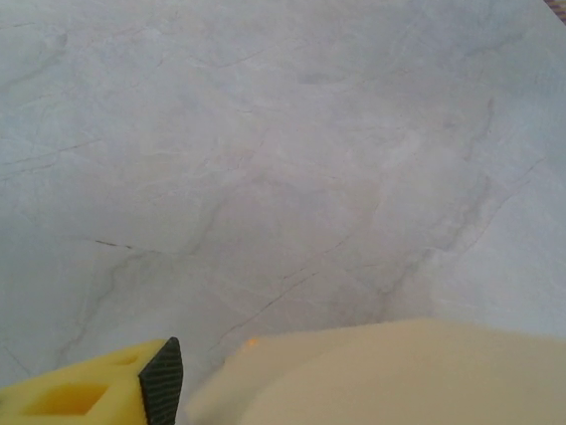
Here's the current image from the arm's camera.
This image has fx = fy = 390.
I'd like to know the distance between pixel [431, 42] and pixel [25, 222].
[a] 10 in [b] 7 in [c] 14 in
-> c
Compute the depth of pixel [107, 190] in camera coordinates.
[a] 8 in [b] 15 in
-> a
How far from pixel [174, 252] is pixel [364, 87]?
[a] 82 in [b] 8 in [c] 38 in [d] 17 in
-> b
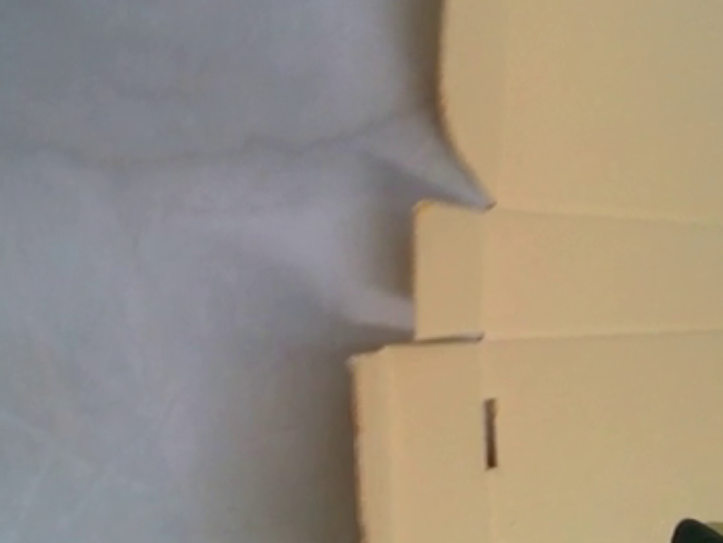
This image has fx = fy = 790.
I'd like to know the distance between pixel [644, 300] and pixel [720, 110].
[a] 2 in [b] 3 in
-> b
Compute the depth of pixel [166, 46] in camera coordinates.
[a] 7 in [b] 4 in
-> a
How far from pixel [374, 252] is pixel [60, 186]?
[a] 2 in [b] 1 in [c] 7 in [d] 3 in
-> d
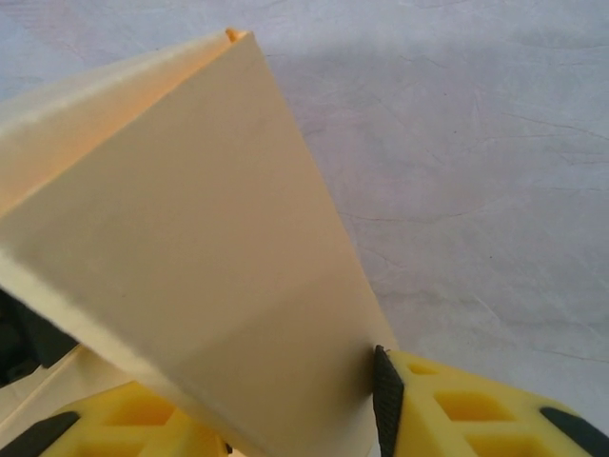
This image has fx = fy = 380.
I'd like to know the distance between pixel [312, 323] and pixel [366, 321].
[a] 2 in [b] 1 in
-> b
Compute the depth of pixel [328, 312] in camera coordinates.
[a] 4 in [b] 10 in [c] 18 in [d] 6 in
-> a
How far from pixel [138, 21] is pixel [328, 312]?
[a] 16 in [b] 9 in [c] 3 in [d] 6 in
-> a
